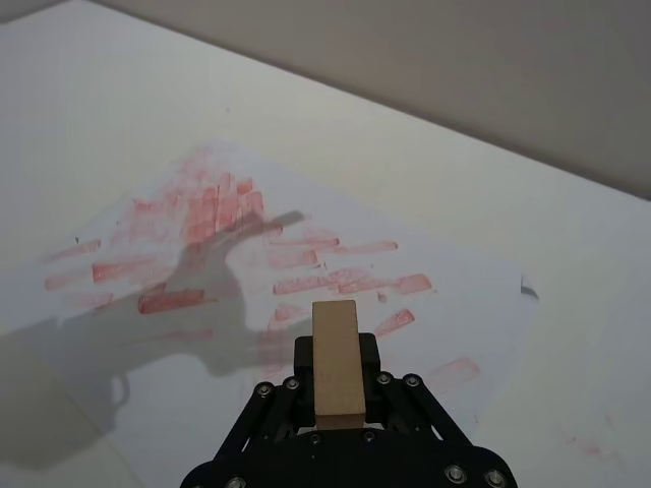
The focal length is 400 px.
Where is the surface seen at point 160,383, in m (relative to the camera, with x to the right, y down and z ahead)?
(-0.090, 0.077, 0.218)

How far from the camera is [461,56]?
0.294 m

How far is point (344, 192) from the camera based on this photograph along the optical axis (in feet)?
0.994

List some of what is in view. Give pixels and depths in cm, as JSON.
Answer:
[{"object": "stamp", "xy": [336, 337], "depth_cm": 15.2}]

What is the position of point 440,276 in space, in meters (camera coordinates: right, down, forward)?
(0.073, 0.020, 0.250)

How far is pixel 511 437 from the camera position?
19.0cm

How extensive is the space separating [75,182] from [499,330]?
339mm

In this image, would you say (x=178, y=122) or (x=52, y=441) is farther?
(x=178, y=122)

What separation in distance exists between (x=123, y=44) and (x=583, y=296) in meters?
0.544

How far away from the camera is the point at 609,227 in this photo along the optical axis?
0.260 m

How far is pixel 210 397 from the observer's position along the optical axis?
212mm

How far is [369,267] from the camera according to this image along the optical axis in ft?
0.847

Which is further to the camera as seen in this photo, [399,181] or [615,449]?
[399,181]

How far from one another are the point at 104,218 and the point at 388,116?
24.6 cm

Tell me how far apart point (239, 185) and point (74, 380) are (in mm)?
171

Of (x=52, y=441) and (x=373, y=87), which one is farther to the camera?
(x=373, y=87)

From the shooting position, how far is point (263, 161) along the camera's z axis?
333mm

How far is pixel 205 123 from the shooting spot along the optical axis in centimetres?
37.2
